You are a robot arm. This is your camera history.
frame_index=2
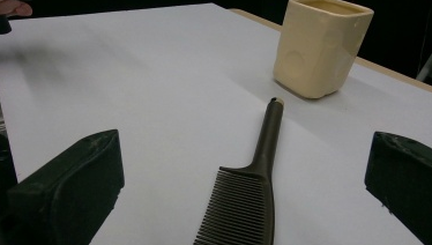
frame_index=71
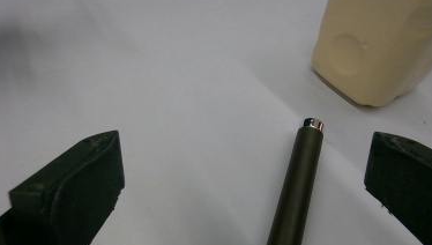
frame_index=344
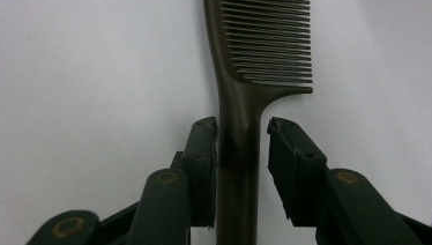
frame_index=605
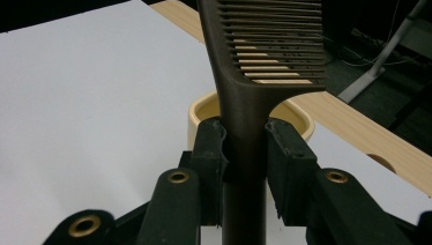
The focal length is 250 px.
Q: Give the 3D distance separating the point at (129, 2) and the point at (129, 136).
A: approximately 35.0 cm
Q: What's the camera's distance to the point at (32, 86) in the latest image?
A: approximately 34.8 cm
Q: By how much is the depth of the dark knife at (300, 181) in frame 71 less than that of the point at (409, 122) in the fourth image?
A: 112.4 cm
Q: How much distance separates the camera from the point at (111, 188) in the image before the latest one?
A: approximately 11.7 cm
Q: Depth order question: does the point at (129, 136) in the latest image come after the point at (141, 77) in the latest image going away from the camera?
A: no
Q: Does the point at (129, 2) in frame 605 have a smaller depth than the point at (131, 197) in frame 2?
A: no
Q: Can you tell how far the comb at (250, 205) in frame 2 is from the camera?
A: approximately 18.9 cm
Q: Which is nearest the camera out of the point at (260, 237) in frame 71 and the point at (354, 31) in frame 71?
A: the point at (260, 237) in frame 71
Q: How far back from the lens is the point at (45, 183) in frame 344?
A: approximately 11.3 cm
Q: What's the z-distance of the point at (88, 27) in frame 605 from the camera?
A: approximately 45.3 cm
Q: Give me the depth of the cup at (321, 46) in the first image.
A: approximately 27.8 cm
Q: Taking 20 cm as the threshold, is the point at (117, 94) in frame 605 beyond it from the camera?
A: yes
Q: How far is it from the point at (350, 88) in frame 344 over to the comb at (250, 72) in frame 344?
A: approximately 6.5 cm
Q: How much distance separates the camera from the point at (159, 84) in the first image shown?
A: approximately 33.3 cm
